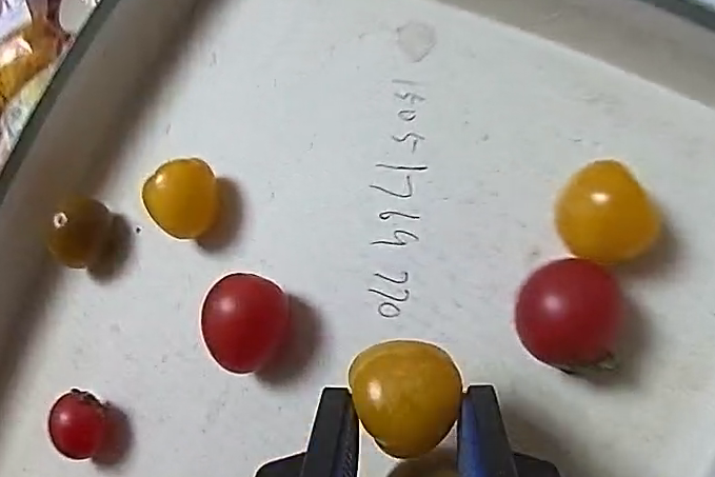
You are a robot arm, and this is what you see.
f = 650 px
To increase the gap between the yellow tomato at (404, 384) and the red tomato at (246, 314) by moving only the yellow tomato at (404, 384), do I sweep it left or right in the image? Right.
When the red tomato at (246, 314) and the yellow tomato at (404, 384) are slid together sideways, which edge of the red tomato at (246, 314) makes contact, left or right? Right.
